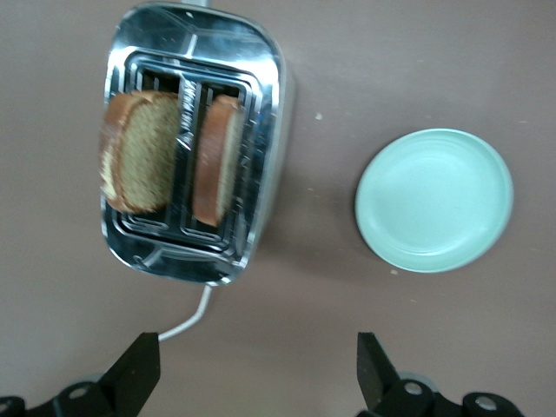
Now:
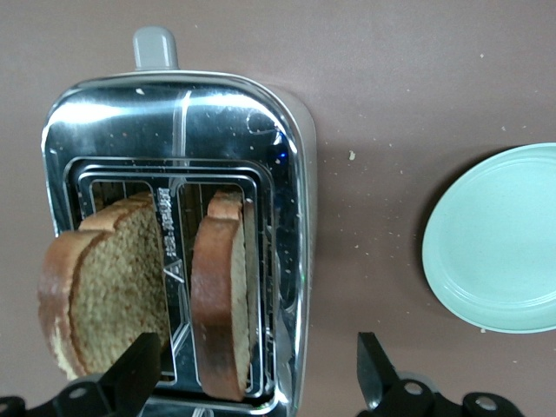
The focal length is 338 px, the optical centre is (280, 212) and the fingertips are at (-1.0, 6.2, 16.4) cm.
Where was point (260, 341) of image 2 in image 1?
[230, 205]
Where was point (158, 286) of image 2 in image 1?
[165, 158]
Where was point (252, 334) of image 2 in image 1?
[227, 197]
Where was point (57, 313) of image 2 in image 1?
[112, 136]
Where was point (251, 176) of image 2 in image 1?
[247, 86]
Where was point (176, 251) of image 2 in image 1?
[189, 127]
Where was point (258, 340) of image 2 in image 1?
[229, 205]
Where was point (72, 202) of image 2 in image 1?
[124, 80]
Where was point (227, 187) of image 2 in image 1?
[230, 92]
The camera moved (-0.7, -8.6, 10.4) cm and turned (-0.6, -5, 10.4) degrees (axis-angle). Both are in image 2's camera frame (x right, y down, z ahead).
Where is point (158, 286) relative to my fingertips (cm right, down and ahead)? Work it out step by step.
In image 1: (165, 158)
Lens distortion: small
With the camera's turn undone = (165, 158) rotated by (0.6, 5, -10.4) degrees = (189, 174)
Shift in y = 174 - 286 = -112 px
Pixels from centre = 174 - 212 = -38 px
Depth = (focal length * move down - pixels from centre * move ahead) / shift = (338 * (-8.6) - (-38) * 10.4) / (-112) = (-2906.8 - (-395.2)) / (-112) = -2511.6 / (-112) = 22.4 cm
Right of the camera = (x - centre x) * depth / focal length = (158 - 280) * 22.4 / 338 = -8.1 cm
Down from the camera = (y - centre y) * depth / focal length = (286 - 212) * 22.4 / 338 = 4.9 cm
Offset = (right, down, depth) - fingertips = (-8.1, 4.9, 22.4) - (-1.0, 6.2, 16.4) = (-7.1, -1.3, 6.0) cm
Between the fingers? no
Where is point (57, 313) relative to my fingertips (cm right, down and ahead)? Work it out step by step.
In image 1: (112, 136)
Lens distortion: small
With the camera's turn undone = (112, 136) rotated by (0.6, 5, -10.4) degrees = (136, 163)
Shift in y = 163 - 313 = -150 px
Pixels from centre = 163 - 212 = -49 px
Depth = (focal length * move down - pixels from centre * move ahead) / shift = (338 * (-8.6) - (-49) * 10.4) / (-150) = (-2906.8 - (-509.6)) / (-150) = -2397.2 / (-150) = 16.0 cm
Right of the camera = (x - centre x) * depth / focal length = (57 - 280) * 16.0 / 338 = -10.6 cm
Down from the camera = (y - centre y) * depth / focal length = (313 - 212) * 16.0 / 338 = 4.8 cm
Offset = (right, down, depth) - fingertips = (-10.6, 4.8, 16.0) - (-1.0, 6.2, 16.4) = (-9.6, -1.4, -0.4) cm
Between the fingers? no
